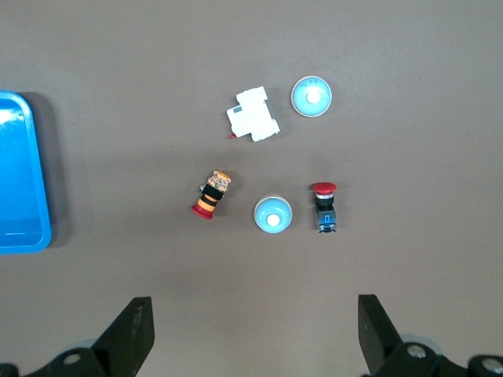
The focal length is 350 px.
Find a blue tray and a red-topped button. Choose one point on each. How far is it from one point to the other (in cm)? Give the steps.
Blue tray: pixel (19, 222), depth ≈ 59.4 cm
Red-topped button: pixel (325, 189), depth ≈ 56.0 cm
Difference across the image ≈ 52.4 cm
Depth difference = 59.4 - 56.0 = 3.4 cm
Distance = √(difference across the image² + depth difference²) = √(52.4² + 3.4²) = 52.5 cm
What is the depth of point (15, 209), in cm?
58.8
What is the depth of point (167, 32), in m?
0.540
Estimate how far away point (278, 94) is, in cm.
56.2
